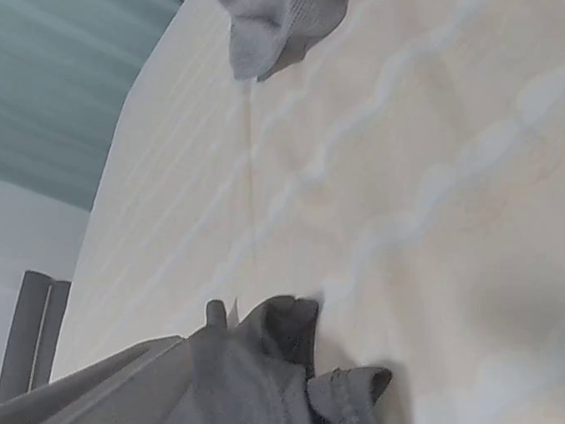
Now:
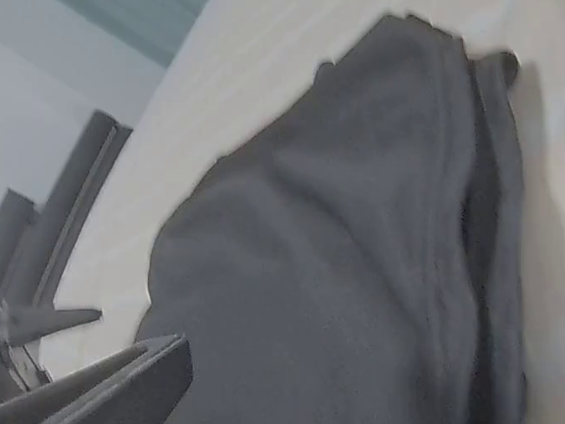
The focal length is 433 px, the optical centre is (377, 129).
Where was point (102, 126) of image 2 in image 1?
[38, 284]
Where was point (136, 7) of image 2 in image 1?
[43, 157]
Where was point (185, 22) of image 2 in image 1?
[95, 161]
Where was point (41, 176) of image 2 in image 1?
out of view
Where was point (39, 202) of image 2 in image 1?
out of view
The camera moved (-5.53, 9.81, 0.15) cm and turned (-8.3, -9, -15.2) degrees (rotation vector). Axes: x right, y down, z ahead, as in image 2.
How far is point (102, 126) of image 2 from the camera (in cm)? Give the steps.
In image 1: (38, 284)
Lens distortion: too large to triangulate
Depth ~ 225.6 cm
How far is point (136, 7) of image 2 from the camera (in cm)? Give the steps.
In image 1: (43, 157)
Lens distortion: too large to triangulate
Depth ~ 219.2 cm
